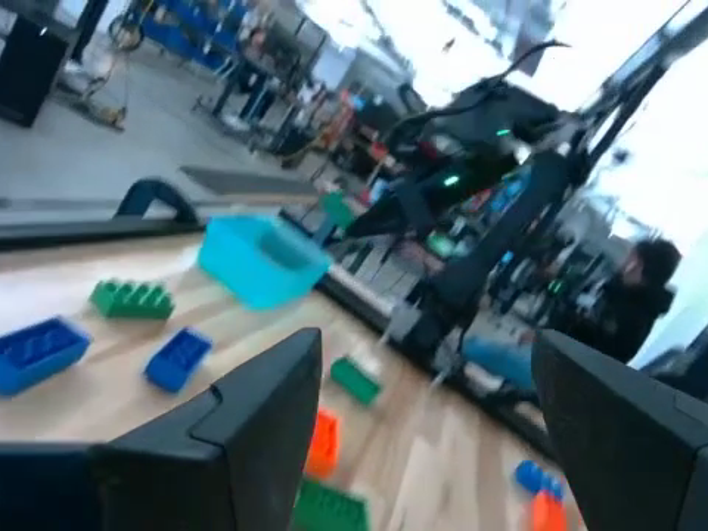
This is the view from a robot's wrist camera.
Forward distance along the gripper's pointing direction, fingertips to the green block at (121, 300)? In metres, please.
0.295 m.
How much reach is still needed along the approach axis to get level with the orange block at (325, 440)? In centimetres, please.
24.9 cm or so.
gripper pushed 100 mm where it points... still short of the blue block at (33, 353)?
Yep.
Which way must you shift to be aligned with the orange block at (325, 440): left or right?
Confirmed: left.
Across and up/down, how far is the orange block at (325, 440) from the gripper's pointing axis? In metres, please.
It's 0.071 m left and 0.230 m down.
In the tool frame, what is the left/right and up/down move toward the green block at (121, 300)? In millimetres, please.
Shift 256 mm left and 116 mm down.
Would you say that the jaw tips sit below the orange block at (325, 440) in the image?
Nope.
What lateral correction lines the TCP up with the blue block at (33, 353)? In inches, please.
Just about 9.9 in left.
